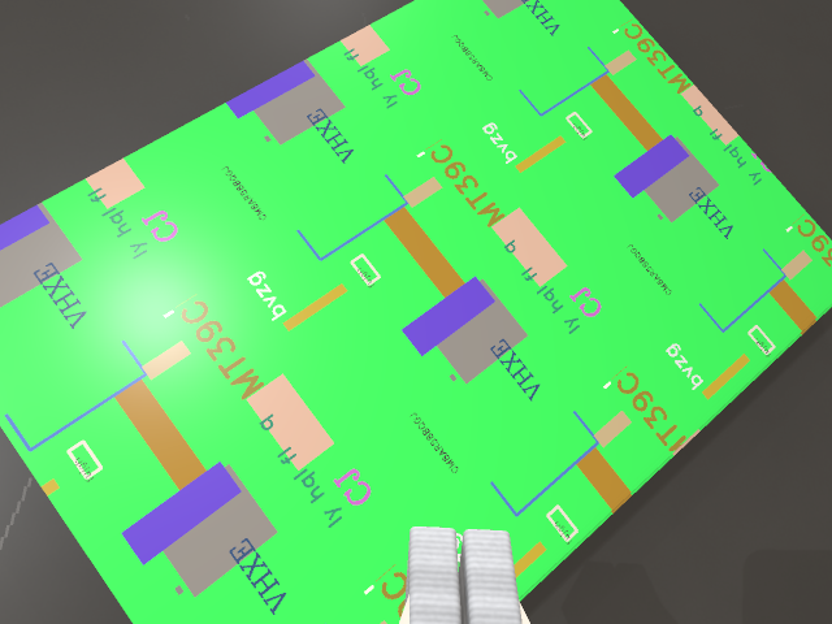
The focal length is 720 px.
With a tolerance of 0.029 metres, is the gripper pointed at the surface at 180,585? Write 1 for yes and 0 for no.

0

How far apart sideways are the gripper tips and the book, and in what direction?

About 0.014 metres left.

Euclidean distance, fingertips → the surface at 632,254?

0.127 metres, roughly.

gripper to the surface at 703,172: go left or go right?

Confirmed: right.

